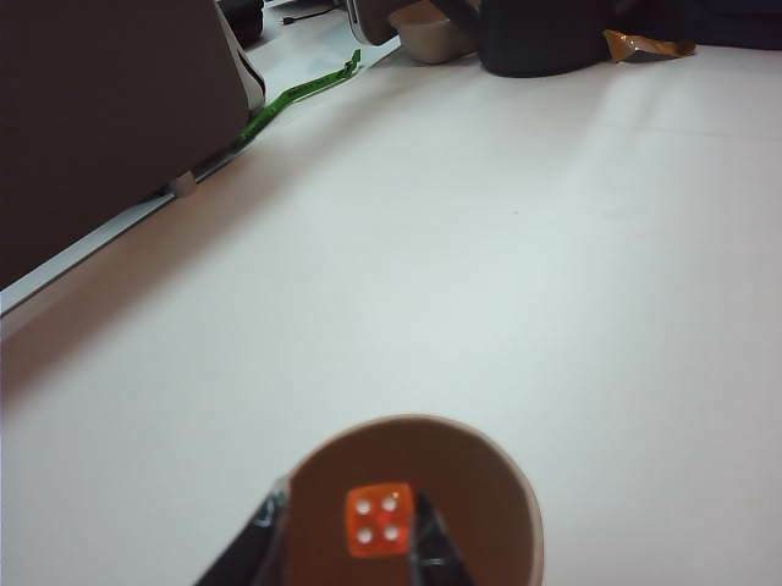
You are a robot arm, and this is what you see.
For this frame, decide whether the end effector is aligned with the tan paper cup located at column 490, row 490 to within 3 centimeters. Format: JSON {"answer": false}
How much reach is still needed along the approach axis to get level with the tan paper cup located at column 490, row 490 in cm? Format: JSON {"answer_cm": 4.6}
